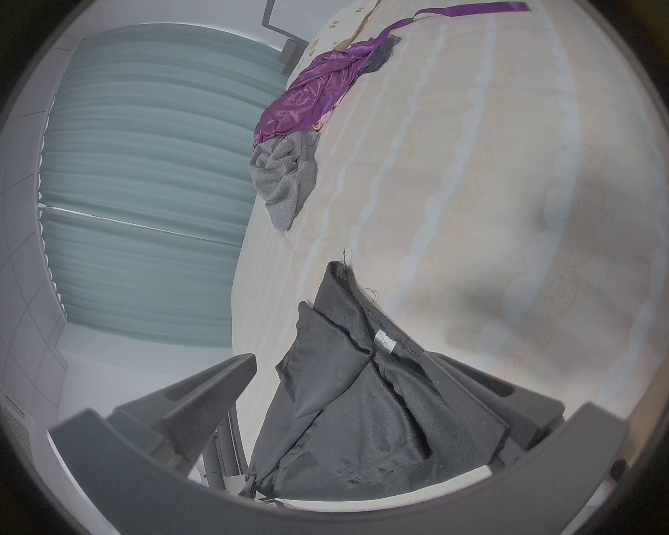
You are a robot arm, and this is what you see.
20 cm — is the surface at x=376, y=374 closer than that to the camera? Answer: yes
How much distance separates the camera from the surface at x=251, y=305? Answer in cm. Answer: 59.6
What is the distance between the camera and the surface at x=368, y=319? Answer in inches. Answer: 6.2
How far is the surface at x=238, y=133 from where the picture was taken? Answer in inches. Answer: 42.7
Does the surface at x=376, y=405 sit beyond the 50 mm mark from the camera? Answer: yes
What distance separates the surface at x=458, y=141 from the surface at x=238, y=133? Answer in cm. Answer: 159.0
